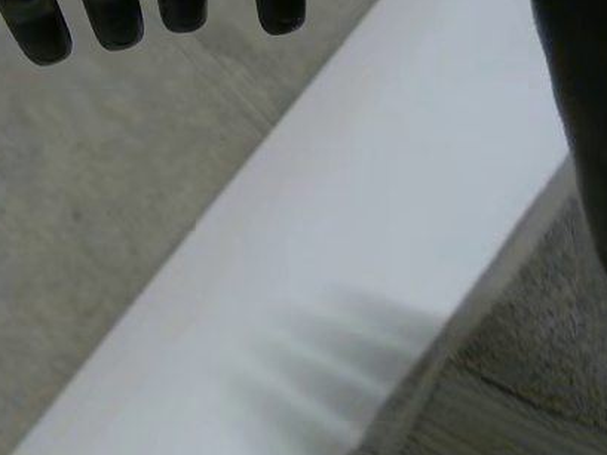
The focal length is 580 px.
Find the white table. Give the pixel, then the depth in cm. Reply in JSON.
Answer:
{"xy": [319, 252], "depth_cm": 42.3}

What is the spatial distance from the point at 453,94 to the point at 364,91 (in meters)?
0.133

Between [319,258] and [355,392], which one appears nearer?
[355,392]

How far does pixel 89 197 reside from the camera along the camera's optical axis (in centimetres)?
56.8

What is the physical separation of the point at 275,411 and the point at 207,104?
14.86 inches

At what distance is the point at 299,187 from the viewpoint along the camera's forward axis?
1.697ft

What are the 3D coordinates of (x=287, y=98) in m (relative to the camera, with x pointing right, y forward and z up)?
(-0.019, 0.664, 0.148)

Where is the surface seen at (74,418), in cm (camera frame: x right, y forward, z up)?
(-20.1, 51.0, -16.8)

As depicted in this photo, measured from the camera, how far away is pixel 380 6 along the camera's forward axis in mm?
690

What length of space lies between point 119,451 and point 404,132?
32.1 cm

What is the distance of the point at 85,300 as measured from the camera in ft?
1.885

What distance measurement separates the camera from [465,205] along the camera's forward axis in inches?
13.62

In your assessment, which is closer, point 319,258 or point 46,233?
point 319,258

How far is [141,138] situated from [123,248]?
0.113 meters

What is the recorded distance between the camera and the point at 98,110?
565mm

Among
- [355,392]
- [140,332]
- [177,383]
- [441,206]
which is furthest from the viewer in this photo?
[140,332]

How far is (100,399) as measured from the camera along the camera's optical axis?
1.653ft

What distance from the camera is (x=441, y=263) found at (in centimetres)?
32.7
